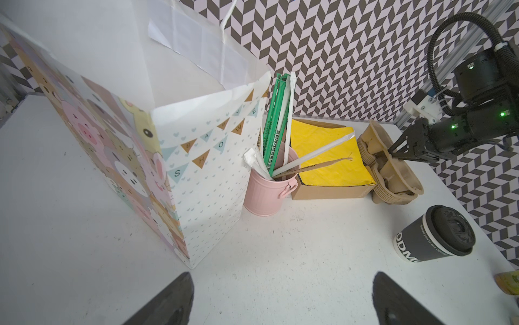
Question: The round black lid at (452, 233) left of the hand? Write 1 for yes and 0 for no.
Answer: 0

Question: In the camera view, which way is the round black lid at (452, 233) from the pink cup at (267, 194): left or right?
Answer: Right.

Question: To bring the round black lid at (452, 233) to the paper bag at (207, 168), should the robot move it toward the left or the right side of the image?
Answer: Left.

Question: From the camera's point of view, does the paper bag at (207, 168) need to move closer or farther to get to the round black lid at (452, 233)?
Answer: Farther.

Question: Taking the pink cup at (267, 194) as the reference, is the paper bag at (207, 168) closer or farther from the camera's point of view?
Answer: Closer.

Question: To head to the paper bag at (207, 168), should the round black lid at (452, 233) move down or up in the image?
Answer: Up.

